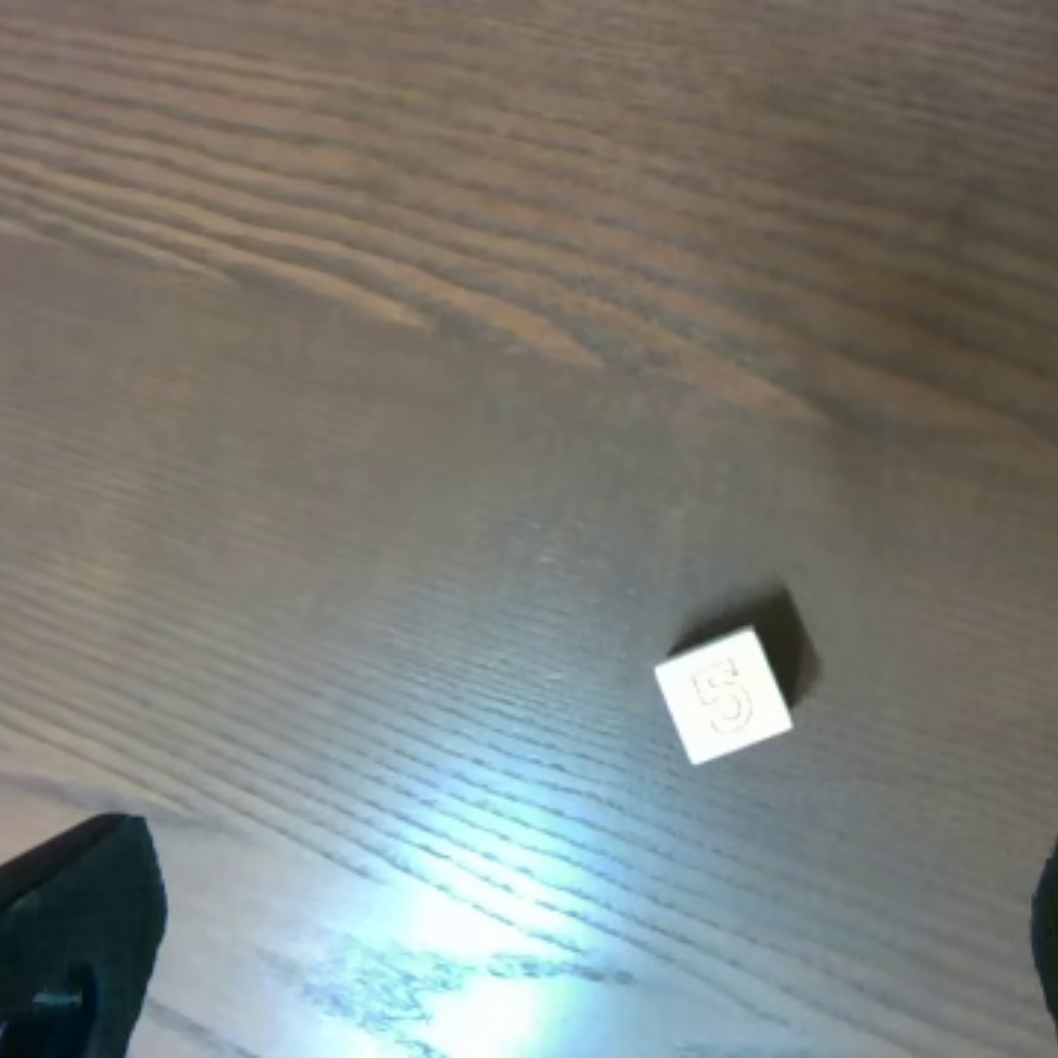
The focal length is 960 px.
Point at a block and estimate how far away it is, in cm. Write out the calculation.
Position in the image: (721, 692)
Edges: (702, 644), (743, 745)
Span in the image = √((743 − 702)² + (745 − 644)²) = 109 px
Real span ≈ 3.0 cm
Distance from the camera = focal length × real span ÷ span in the image = 960 × 3.0 ÷ 109 = 26.4 cm
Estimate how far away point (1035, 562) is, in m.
0.28
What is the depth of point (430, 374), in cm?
32.4
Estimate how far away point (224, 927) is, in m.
0.32
